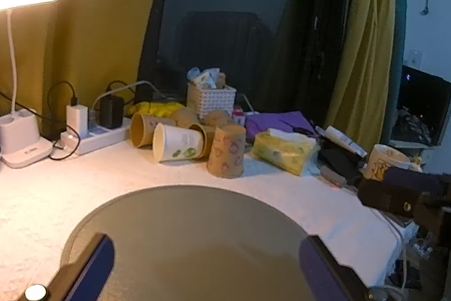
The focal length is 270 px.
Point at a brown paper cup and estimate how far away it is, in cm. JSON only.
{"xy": [143, 125], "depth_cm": 55.2}
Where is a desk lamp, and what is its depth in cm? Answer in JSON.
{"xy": [23, 146], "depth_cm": 43.5}
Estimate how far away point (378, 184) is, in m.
0.148
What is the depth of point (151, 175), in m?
0.461
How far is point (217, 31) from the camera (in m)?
0.808
